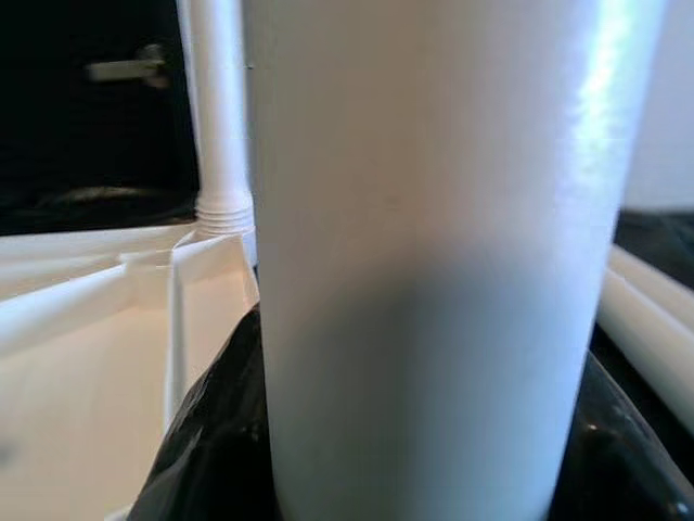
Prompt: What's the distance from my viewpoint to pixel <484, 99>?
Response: 4.3 cm

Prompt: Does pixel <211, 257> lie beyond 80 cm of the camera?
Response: Nope

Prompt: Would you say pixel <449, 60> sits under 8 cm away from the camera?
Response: Yep

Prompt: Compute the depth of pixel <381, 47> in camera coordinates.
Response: 4.3 cm

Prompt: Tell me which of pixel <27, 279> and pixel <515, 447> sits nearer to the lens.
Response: Pixel <515, 447>

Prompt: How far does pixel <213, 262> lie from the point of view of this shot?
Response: 34.8 cm

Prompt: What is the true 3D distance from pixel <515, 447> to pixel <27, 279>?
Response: 31.3 cm

